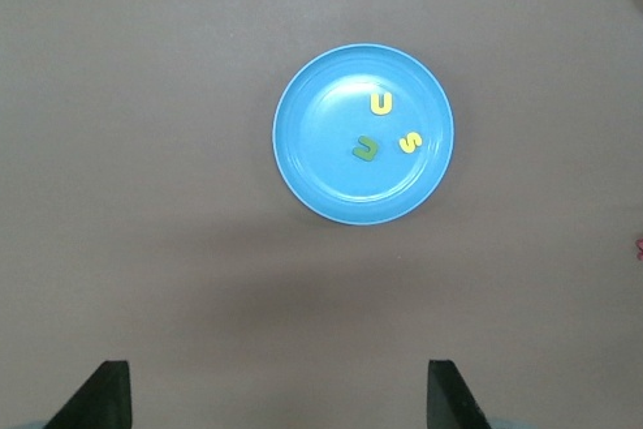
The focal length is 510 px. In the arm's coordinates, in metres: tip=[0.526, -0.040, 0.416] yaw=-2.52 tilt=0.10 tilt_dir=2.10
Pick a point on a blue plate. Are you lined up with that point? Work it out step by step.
Blue plate: pixel (323, 154)
Going straight down, the gripper lands at: (306, 169)
Offset right in the image: about 0.020 m
Offset up in the image: about 0.015 m
Image right, in the arm's axes = (cos(yaw), sin(yaw)) = (cos(-2.52), sin(-2.52)) = (-0.813, -0.582)
Image up, in the arm's axes = (-sin(yaw), cos(yaw)) = (0.582, -0.813)
Move = offset right * image right + offset up * image up = 0.020 * (-0.813, -0.582) + 0.015 * (0.582, -0.813) = (-0.008, -0.024) m
New position = tip + move = (0.526, -0.040) + (-0.008, -0.024) = (0.518, -0.064) m
Distance to move = sqrt((-0.008)^2 + (-0.024)^2) = 0.025 m
Lined up (within 0.02 m)? 0.025 >= 0.02, so no
